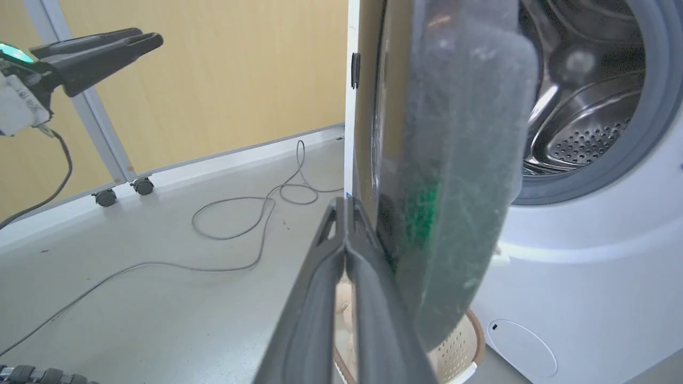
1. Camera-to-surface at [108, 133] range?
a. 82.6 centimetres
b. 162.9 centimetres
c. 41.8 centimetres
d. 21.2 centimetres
a
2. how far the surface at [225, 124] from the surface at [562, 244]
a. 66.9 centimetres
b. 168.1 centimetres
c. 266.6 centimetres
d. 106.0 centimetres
d
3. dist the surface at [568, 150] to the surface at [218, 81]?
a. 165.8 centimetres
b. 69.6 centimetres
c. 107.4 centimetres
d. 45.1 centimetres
c
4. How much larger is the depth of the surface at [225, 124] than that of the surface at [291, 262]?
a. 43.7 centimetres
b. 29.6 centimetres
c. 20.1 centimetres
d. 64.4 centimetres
b
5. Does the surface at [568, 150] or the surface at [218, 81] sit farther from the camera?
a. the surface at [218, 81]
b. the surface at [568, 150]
a
